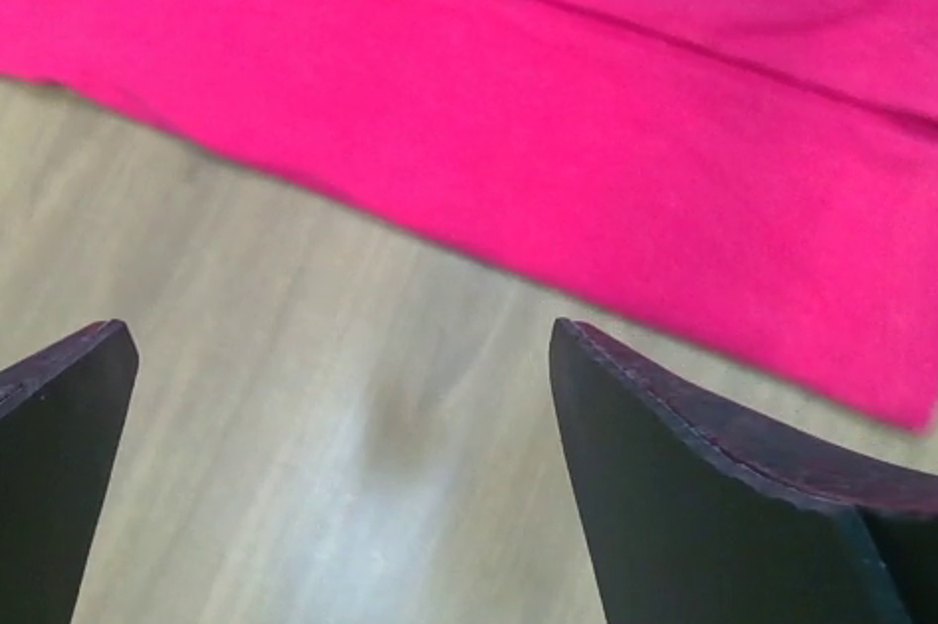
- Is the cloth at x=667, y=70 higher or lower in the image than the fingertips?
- higher
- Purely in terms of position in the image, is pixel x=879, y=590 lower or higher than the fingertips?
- lower
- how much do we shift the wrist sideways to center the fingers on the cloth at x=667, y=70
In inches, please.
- right by 5.5 in
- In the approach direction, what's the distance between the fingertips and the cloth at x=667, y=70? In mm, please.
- approx. 201 mm
